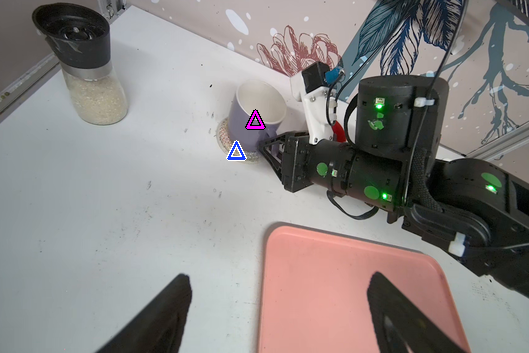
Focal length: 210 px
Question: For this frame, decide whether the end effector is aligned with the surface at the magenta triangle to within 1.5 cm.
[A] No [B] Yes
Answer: A

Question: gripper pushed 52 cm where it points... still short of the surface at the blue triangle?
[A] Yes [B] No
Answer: B

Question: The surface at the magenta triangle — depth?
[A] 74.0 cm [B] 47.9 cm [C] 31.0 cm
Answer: C

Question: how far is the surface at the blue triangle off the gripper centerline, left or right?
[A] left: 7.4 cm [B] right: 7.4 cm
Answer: A

